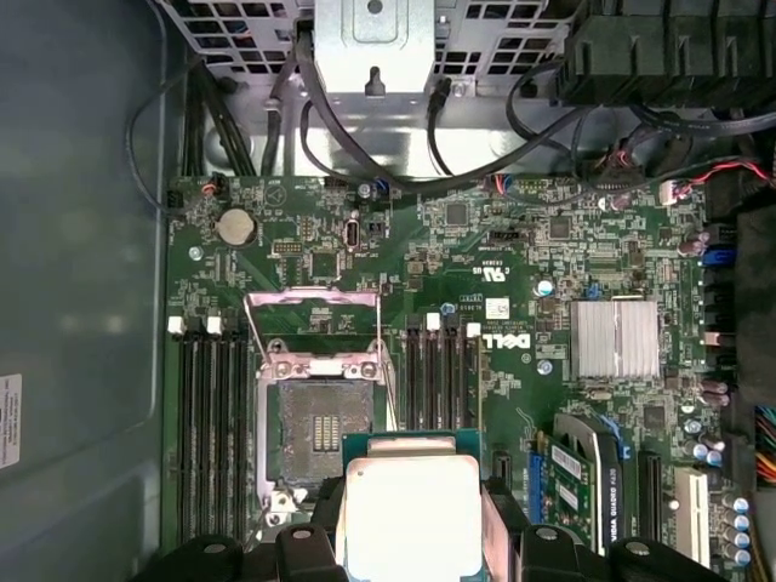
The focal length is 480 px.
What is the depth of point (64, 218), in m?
0.187
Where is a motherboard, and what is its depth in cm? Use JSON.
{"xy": [546, 327], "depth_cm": 26.9}
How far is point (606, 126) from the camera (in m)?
0.276
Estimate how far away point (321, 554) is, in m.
0.096
